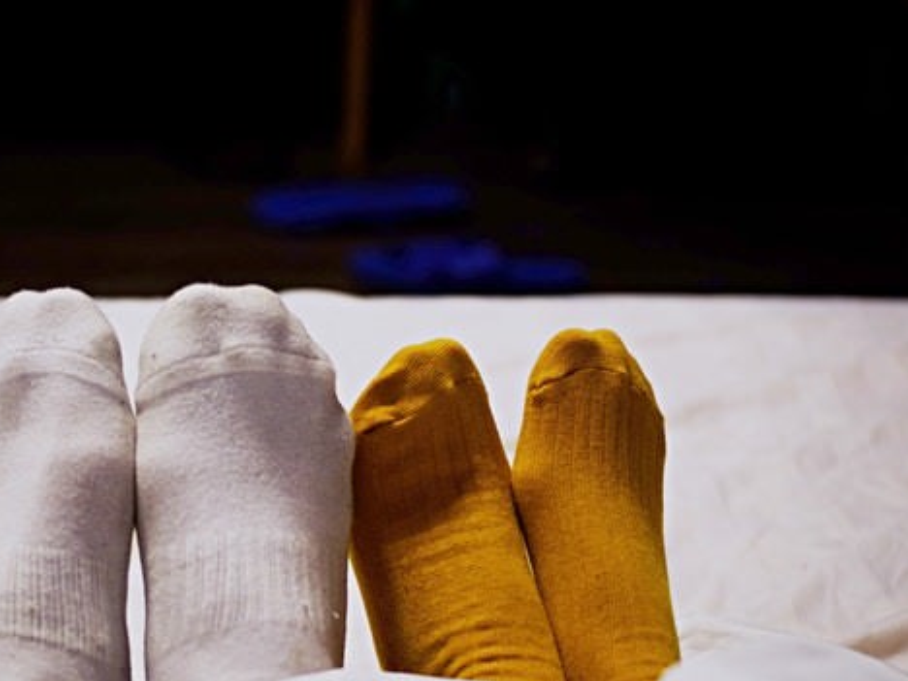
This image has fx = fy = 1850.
Depth to the yellow sock at (x=598, y=513), please. No need to be exact.
39 inches
Give an estimate of the distance between the blurred blue object at (x=462, y=268) and the yellow sock at (x=598, y=513). No need to be exact.
38 inches
Which is at a greater distance from the camera, point (x=782, y=666) or the blurred blue object at (x=462, y=268)?
The blurred blue object at (x=462, y=268)
So how far away from us is point (x=532, y=456) in this picture? No need to be exact.
40 inches
Which lies at the greater depth: point (x=61, y=522) or point (x=18, y=260)?
Point (x=18, y=260)
Under 69 inches from the camera, the white sock at (x=43, y=550)? True or false?
True
Judging from the image, how far is point (x=532, y=456) from the white sock at (x=43, y=550)? No need to be exact.
11 inches
